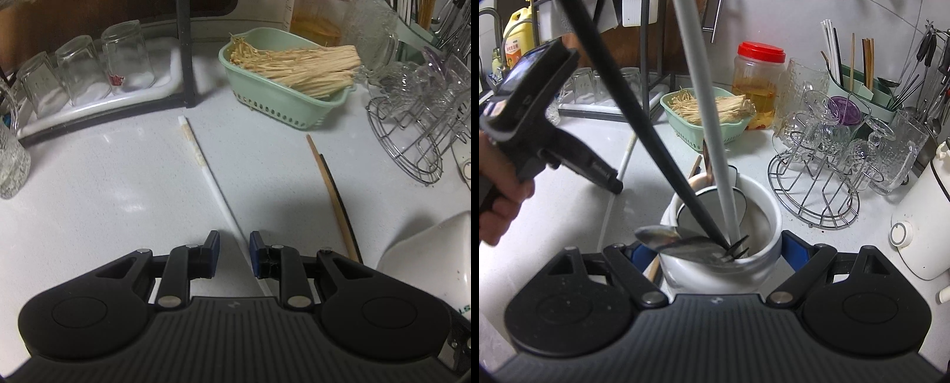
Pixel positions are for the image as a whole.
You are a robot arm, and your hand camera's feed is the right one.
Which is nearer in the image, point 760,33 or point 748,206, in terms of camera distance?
point 748,206

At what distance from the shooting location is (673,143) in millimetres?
364

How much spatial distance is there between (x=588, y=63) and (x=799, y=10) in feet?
1.593

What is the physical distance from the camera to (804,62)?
39.4 cm

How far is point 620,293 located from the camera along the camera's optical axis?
2.07 inches

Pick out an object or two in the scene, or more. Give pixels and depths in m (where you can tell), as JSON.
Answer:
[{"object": "spoon", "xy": [659, 235]}, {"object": "red-lidded jar", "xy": [759, 76], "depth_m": 0.358}, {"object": "white utensil jar", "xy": [762, 212], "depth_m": 0.130}, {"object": "utensil caddy", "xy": [862, 85], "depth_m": 0.329}, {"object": "white appliance", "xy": [921, 230]}]

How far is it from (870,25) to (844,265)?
49.8 cm

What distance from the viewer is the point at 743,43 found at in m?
0.347

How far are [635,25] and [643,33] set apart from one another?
32 millimetres

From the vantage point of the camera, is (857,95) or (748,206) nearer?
(748,206)

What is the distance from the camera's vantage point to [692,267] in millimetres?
99

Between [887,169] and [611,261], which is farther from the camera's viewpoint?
[887,169]

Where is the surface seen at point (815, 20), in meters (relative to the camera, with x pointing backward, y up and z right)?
(-0.322, 0.328, 0.198)

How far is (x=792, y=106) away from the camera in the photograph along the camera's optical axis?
0.376 metres

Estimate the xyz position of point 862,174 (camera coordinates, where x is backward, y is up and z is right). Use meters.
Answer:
(-0.292, 0.009, 0.230)

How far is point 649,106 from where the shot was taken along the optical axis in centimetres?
39.5

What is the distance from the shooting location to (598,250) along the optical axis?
214mm

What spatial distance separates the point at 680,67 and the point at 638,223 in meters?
0.307
